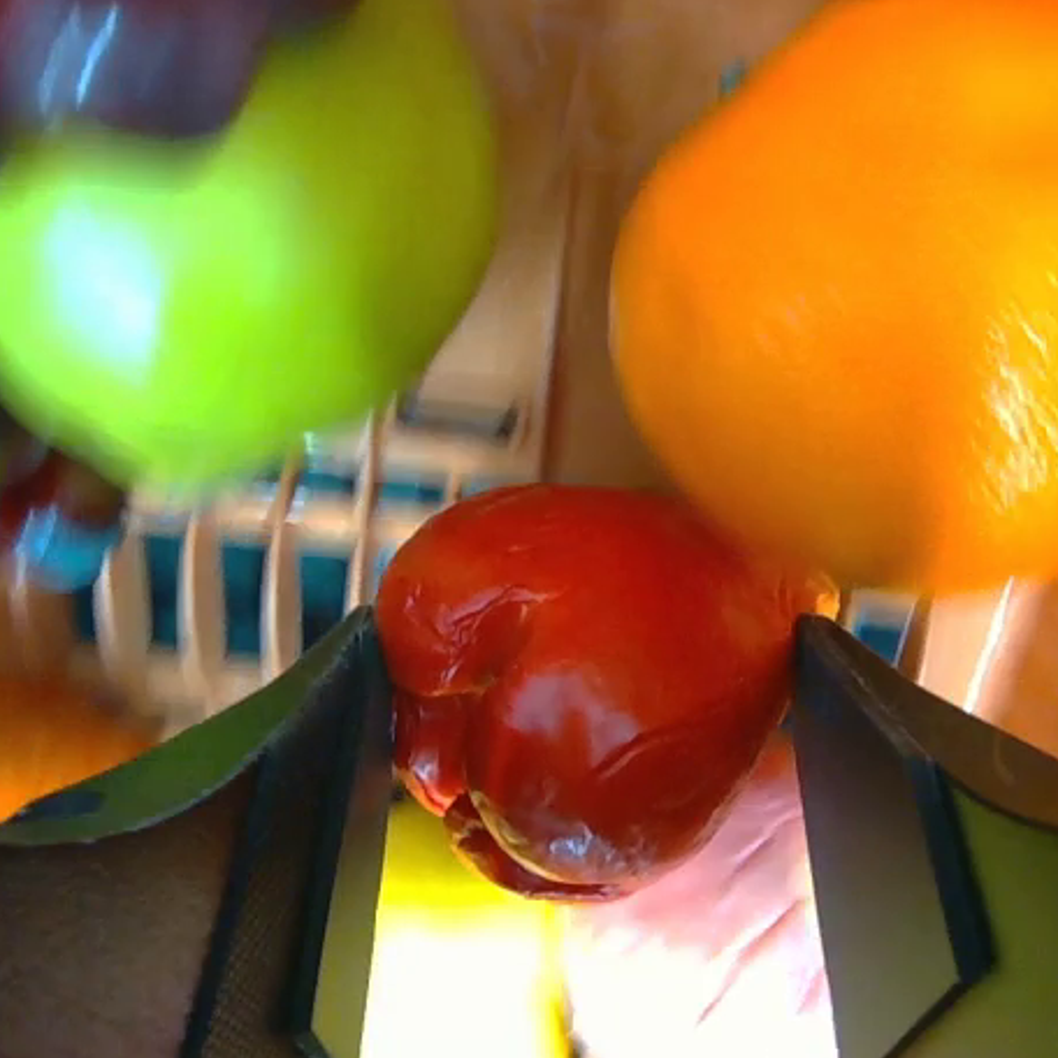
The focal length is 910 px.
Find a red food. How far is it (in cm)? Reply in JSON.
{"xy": [585, 648], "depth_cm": 11.5}
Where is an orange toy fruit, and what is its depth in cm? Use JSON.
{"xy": [931, 300], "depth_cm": 10.4}
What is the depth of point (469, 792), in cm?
11.9
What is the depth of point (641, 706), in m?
0.113
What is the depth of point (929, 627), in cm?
18.5
